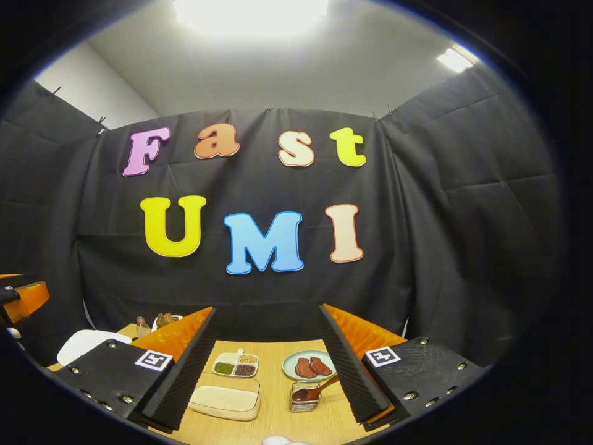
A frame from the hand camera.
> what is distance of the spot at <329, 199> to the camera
Roughly 93.1cm.
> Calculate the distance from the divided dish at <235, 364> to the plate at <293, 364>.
I'd say 20.3cm.
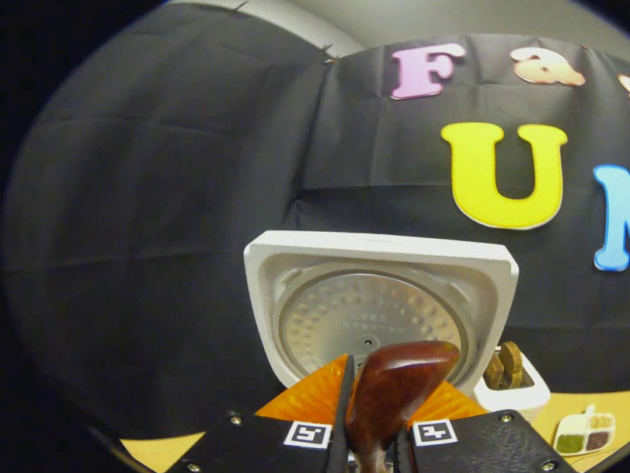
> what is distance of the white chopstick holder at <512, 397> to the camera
Roughly 17.4cm.
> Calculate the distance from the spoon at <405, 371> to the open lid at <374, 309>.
I'd say 13.2cm.
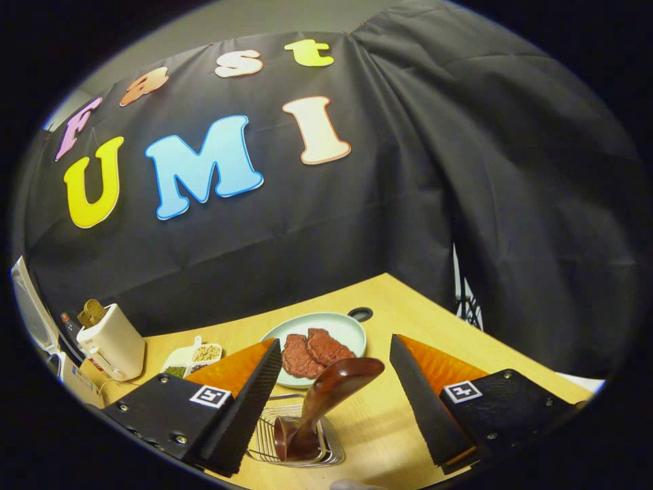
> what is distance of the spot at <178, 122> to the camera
Roughly 46.6cm.
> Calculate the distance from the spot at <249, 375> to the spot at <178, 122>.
I'd say 77.3cm.
